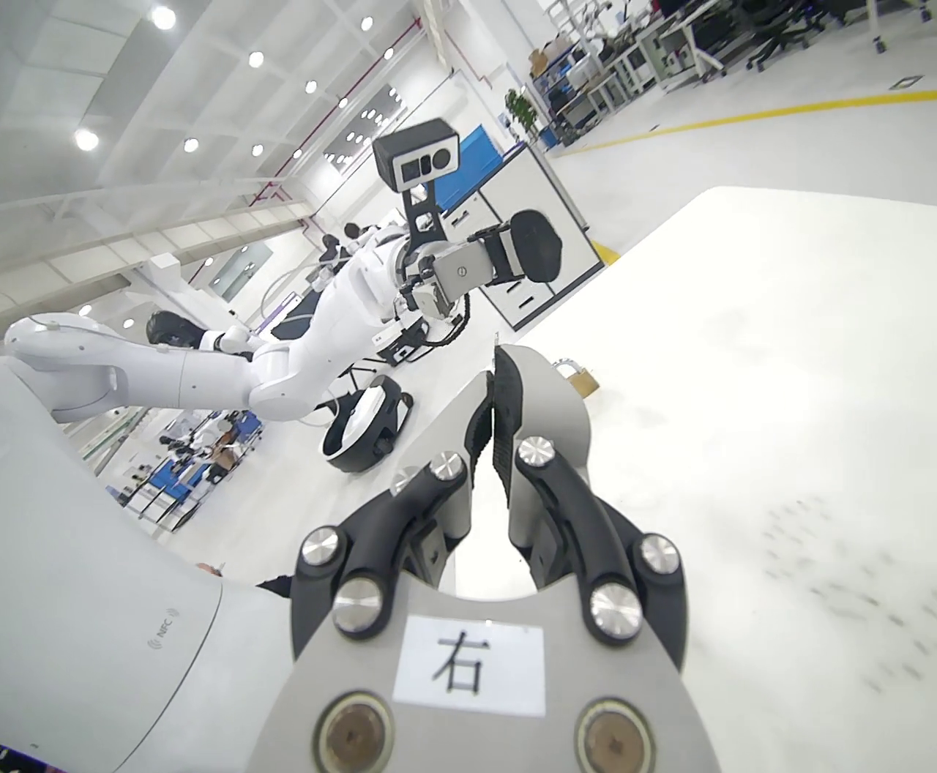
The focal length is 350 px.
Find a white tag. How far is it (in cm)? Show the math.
Position in the image: (486, 667)
Edges: (399, 658), (543, 672)
Size in the image = √((543 − 399)² + (672 − 658)²) = 145 px
Real size ≈ 2.3 cm
Depth = focal length × real size ÷ size in the image = 350 × 2.3 ÷ 145 = 5.6 cm
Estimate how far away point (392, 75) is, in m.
5.715
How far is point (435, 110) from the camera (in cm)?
592.1
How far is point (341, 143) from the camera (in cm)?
598.2
